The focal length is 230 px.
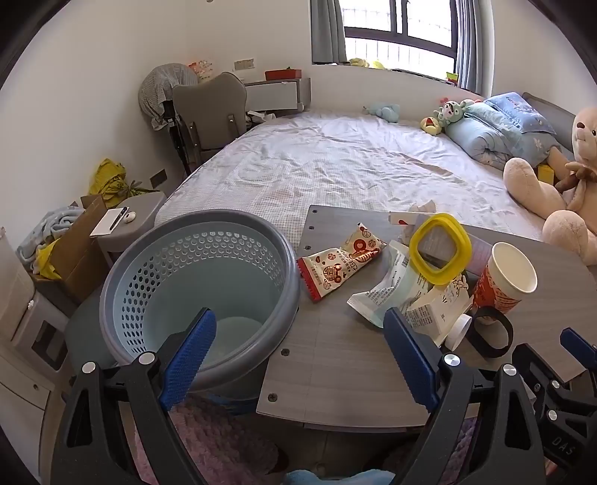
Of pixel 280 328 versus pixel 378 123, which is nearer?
pixel 280 328

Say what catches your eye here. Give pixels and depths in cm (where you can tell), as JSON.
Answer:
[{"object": "cardboard box", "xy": [74, 246]}, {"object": "purple rug", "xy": [224, 440], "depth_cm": 27.8}, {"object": "chair", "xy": [212, 112], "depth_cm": 106.8}, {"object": "red-and-white snack wrapper", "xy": [337, 261], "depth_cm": 26.2}, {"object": "grey-and-blue perforated bin", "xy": [201, 291], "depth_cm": 40.9}]

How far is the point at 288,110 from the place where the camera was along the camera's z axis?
4.273ft

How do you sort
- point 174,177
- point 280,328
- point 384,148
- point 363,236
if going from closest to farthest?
point 280,328, point 363,236, point 384,148, point 174,177

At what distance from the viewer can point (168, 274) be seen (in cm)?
35.1

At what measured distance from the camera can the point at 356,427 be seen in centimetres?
15.1

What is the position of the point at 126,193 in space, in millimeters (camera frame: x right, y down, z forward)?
(-983, -345, 996)

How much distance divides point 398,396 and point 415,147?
1084 mm

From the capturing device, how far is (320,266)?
258 mm

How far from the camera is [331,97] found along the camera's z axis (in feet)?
4.71

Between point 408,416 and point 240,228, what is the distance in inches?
12.74

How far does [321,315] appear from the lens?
0.23m

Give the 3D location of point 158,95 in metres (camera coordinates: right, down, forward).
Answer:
(-0.846, -0.954, 0.928)

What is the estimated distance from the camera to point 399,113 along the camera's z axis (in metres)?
1.37

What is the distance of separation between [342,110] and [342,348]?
176.6 centimetres

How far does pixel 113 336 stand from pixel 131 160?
4.802 feet

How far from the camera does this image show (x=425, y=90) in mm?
1194

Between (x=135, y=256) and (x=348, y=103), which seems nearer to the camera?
(x=135, y=256)
